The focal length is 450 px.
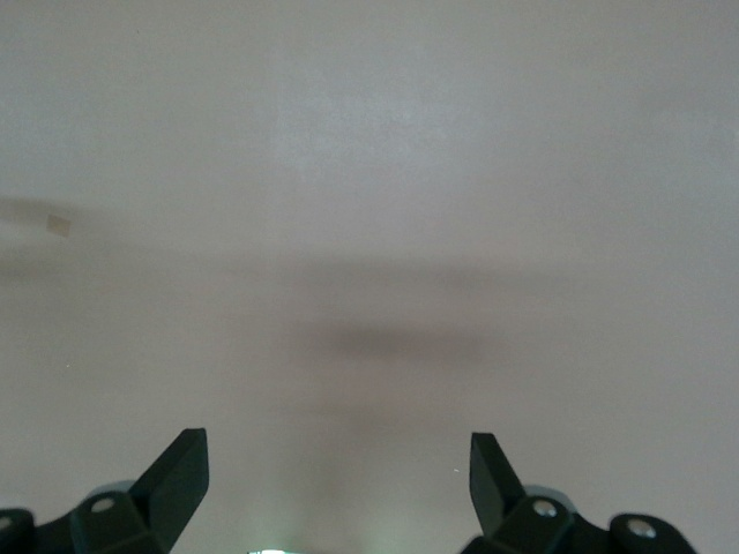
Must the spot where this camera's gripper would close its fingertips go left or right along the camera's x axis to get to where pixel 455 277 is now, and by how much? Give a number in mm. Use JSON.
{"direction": "right", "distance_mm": 117}

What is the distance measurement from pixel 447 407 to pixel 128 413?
0.446 m

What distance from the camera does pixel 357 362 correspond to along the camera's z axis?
59.7cm

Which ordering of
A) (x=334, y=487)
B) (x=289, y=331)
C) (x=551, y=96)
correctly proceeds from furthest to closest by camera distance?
(x=334, y=487) → (x=289, y=331) → (x=551, y=96)

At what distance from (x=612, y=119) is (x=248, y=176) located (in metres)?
0.443

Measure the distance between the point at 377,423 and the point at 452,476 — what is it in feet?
0.435

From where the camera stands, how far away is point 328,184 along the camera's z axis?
552mm

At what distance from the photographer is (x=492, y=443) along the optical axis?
138 millimetres

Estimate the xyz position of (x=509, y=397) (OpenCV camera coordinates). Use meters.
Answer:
(0.185, 0.160, 0.599)

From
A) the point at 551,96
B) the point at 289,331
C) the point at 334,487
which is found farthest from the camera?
the point at 334,487

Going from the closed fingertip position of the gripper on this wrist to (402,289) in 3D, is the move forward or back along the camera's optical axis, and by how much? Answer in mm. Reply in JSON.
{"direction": "forward", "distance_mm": 412}

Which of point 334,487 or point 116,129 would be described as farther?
point 334,487

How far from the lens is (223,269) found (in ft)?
1.899

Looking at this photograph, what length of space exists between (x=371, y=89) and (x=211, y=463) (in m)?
0.550

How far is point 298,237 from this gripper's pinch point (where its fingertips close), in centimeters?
42.6

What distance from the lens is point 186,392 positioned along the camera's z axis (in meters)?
0.615

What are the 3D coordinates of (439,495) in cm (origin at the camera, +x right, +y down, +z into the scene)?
(9.5, 30.9, 63.2)

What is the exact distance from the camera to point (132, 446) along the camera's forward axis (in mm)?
635

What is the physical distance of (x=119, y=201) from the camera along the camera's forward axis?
566 mm

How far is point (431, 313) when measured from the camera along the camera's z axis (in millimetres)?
580

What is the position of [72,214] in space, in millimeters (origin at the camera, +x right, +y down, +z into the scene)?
(-388, -84, 571)

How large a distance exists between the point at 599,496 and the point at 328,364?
426 mm

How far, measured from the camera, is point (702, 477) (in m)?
0.612

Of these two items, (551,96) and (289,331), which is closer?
(551,96)

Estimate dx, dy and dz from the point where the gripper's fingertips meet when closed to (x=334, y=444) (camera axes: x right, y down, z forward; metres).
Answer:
(-0.043, 0.172, 0.459)

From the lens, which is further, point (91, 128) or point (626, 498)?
point (626, 498)

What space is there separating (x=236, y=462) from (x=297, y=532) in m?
0.141
